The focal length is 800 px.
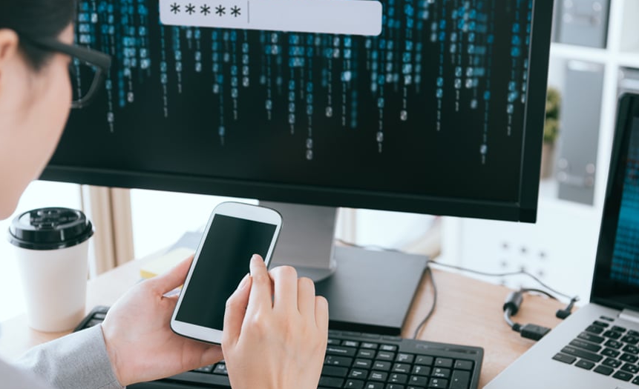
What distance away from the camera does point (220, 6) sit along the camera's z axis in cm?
86

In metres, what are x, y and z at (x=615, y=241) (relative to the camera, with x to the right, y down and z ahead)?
(0.31, 0.05, 0.86)

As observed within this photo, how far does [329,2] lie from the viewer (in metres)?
0.83

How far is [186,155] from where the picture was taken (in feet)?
3.05

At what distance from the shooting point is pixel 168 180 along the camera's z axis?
94cm

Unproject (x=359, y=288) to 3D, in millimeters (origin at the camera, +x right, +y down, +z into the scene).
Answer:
(48, 113, 970)

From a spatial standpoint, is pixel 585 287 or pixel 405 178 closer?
pixel 405 178

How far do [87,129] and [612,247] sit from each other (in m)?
0.60

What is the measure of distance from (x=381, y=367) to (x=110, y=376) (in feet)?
0.84

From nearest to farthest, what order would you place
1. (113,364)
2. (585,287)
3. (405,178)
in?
1. (113,364)
2. (405,178)
3. (585,287)

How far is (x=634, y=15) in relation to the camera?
74.3 inches

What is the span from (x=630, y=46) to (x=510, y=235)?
1.84 feet

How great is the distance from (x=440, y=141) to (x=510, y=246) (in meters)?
1.37

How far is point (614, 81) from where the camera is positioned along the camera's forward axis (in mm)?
1891

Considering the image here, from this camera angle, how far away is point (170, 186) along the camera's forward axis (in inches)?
37.0

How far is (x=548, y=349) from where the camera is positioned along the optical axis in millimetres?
818

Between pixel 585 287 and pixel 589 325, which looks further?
pixel 585 287

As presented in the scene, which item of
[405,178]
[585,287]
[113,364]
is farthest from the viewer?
[585,287]

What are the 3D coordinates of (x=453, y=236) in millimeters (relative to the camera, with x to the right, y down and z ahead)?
(374, 118, 2251)

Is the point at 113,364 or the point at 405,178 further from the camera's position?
the point at 405,178

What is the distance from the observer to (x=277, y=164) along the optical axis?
909mm

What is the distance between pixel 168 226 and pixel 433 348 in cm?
96

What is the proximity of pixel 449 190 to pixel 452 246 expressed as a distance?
1419mm
